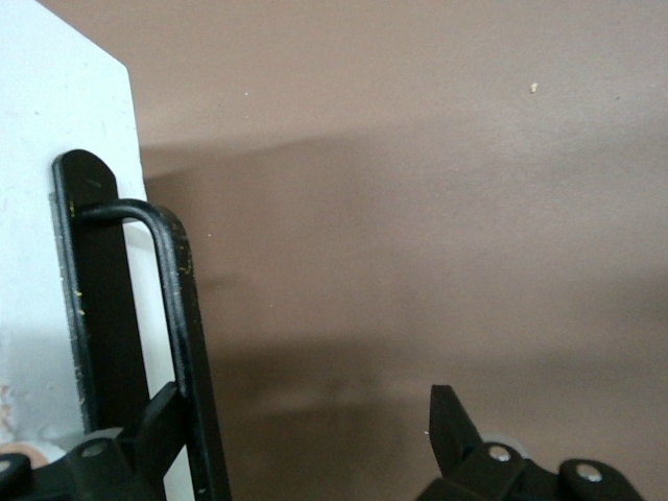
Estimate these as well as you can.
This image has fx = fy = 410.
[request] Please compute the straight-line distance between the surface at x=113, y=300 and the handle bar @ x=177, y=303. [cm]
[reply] Somewhere around 4.1 centimetres.
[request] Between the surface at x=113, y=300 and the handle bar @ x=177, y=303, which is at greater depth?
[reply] My answer is the surface at x=113, y=300.
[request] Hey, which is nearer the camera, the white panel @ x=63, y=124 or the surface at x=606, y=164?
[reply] The white panel @ x=63, y=124 is closest.
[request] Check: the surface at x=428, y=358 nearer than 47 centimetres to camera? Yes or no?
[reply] Yes.
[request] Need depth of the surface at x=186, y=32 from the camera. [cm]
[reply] Around 30.5 centimetres.
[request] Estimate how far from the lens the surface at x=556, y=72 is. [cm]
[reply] 26.0 centimetres.
